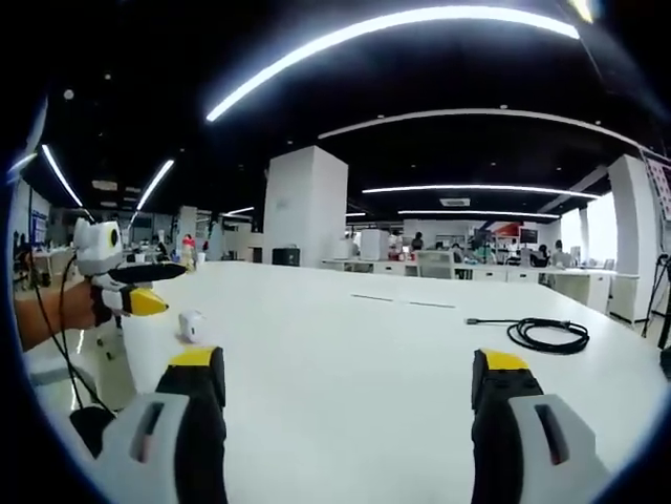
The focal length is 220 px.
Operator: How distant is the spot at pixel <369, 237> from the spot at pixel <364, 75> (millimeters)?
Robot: 2041 mm
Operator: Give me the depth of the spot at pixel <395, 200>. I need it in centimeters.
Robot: 542.9 cm
